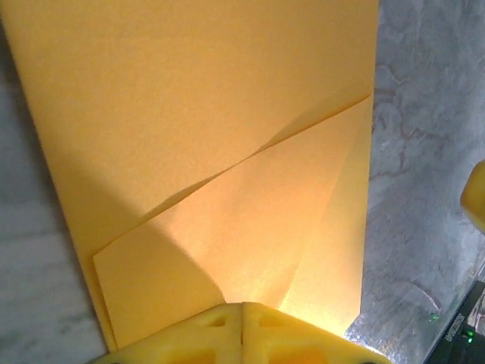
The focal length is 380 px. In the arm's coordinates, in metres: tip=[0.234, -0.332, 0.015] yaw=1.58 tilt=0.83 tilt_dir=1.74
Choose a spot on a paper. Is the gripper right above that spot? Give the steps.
Paper: at (169, 65)
Spot straight below the gripper: (233, 321)
Gap right in the image ≈ -0.015 m
Gap up in the image ≈ 0.061 m
Image right, in the arm's axes = (cos(yaw), sin(yaw)) = (cos(1.58), sin(1.58)) = (-0.009, 1.000)
Image up, in the arm's axes = (-sin(yaw), cos(yaw)) = (-1.000, -0.009)
Move = gap right * image right + gap up * image up = -0.015 * (-0.009, 1.000) + 0.061 * (-1.000, -0.009) = (-0.061, -0.016) m
Target = tip + move = (0.234, -0.332) + (-0.061, -0.016) = (0.173, -0.348) m
Length of the move = sqrt((-0.061)^2 + (-0.016)^2) = 0.063 m
Lined up (within 0.02 m)? 0.063 >= 0.02, so no
